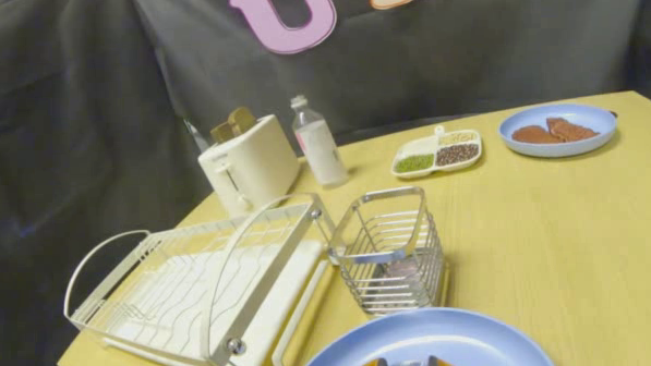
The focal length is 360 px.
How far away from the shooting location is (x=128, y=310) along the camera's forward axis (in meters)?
0.57

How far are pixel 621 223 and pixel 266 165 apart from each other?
22.63 inches

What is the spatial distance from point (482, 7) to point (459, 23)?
7.4 cm

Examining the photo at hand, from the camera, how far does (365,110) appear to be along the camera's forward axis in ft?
3.06

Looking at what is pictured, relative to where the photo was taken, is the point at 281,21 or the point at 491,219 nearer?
the point at 491,219

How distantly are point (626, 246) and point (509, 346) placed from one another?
0.587ft

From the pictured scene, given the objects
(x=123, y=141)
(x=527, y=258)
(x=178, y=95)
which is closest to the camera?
(x=527, y=258)

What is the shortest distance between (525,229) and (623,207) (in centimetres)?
12.5

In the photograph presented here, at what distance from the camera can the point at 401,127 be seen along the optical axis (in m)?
0.92

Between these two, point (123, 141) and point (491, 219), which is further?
point (123, 141)

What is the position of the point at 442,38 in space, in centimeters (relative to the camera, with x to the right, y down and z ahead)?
(25.3, -40.4, 75.6)

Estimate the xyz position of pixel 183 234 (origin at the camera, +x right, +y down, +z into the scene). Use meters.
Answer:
(-0.247, 0.092, 0.577)

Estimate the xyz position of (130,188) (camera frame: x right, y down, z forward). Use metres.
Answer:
(-0.604, 0.000, 0.980)

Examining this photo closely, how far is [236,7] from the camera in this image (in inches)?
35.56

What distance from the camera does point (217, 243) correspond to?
0.65 m

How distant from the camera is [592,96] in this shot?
0.59 m

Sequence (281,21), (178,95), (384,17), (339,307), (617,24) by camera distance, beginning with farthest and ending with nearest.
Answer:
(178,95)
(281,21)
(384,17)
(617,24)
(339,307)

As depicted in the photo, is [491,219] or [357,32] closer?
[491,219]

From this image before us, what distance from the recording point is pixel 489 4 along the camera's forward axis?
2.185 feet

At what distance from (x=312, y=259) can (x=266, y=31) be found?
78.8cm

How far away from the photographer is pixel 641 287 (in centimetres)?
20.4

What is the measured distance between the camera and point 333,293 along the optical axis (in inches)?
15.28

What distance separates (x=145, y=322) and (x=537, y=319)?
1.869ft
